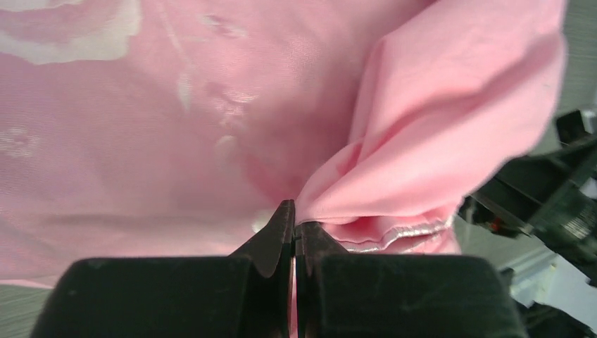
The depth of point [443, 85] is 21.2 cm.
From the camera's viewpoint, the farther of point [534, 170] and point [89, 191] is point [534, 170].
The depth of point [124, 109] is 21.0 cm.
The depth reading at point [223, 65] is 23.4 cm.
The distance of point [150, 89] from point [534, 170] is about 31.6 cm.
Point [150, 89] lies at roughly 21.4 cm from the camera.
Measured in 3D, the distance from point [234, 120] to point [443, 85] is 16.1 cm.
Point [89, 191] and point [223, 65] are 13.3 cm apart.
